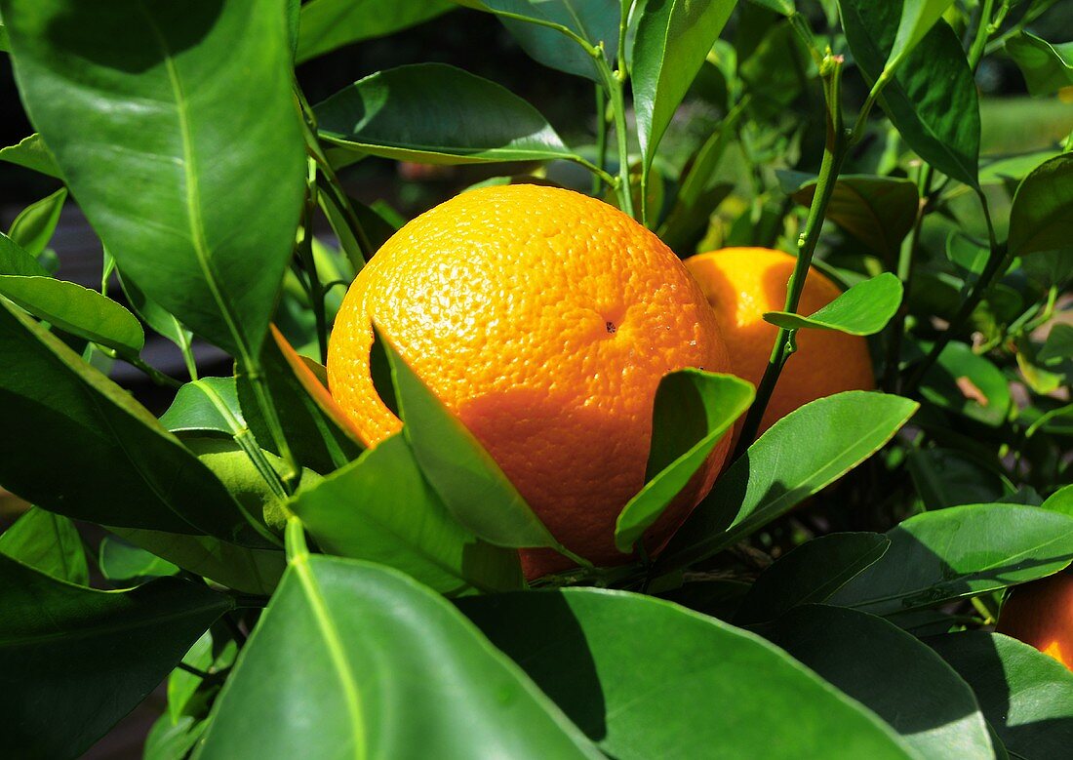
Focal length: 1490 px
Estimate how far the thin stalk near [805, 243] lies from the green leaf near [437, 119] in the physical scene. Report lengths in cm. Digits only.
12

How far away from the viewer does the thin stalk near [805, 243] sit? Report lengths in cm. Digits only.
30

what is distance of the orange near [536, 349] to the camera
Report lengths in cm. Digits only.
28

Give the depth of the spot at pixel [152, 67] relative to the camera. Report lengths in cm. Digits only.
25

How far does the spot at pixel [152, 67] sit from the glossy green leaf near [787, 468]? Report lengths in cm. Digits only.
14

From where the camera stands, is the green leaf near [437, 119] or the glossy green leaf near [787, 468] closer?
glossy green leaf

